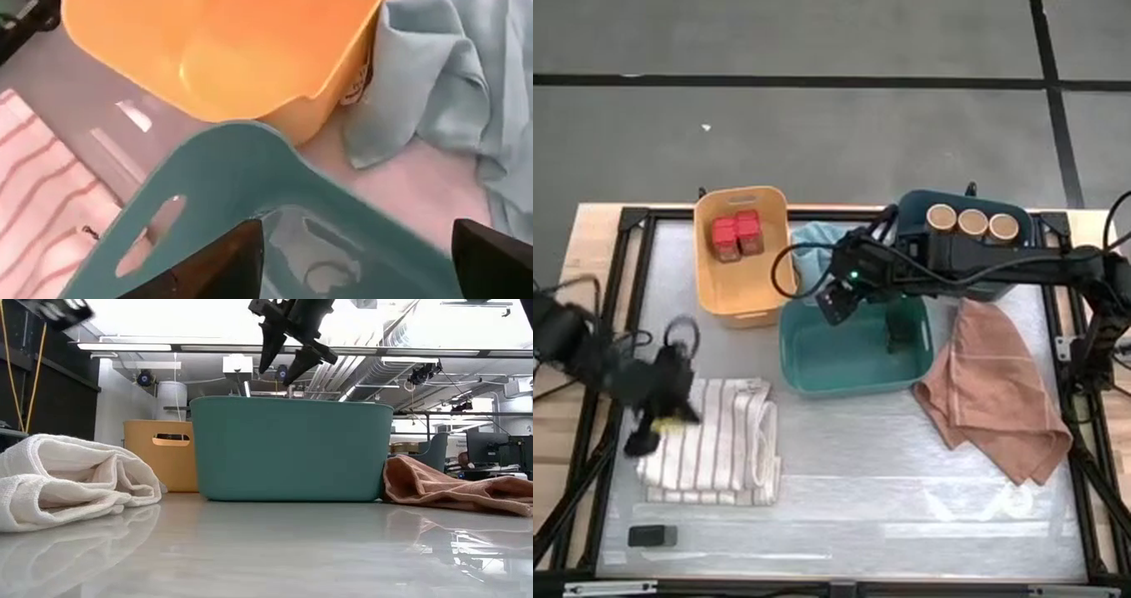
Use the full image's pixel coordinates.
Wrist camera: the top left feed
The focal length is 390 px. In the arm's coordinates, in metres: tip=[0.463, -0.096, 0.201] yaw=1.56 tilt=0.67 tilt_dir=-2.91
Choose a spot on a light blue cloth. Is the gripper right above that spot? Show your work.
Light blue cloth: at (501, 130)
Going straight down, the gripper lands at: (389, 264)
Error right in the picture ≈ 0.083 m
Error up in the picture ≈ 0.089 m
Picture right, in the arm's axes = (cos(yaw), sin(yaw)) = (cos(1.56), sin(1.56)) = (0.011, 1.000)
Picture up, in the arm's axes = (-sin(yaw), cos(yaw)) = (-1.000, 0.011)
Move = error right · picture right + error up · picture up = 0.083 · (0.011, 1.000) + 0.089 · (-1.000, 0.011) = (-0.088, 0.084) m
New position = tip + move = (0.463, -0.096) + (-0.088, 0.084) = (0.375, -0.012) m
Length of the move = √((-0.088)² + 0.084²) = 0.122 m
Lined up (within 0.02 m)? 0.122 ≥ 0.02, so no
